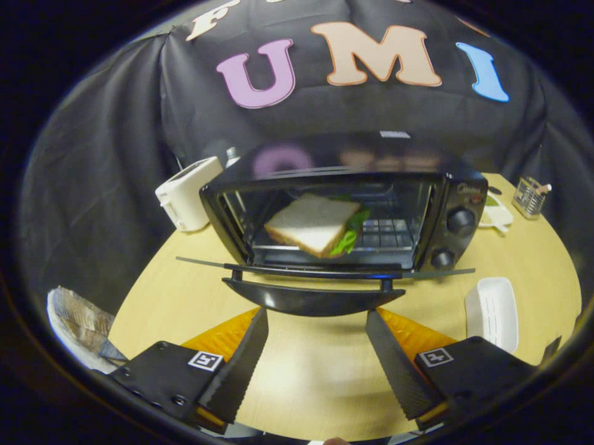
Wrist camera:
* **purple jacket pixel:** Not in frame.
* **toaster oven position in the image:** (346, 209)
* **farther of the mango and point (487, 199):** Not in this picture.
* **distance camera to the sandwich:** 26 centimeters.
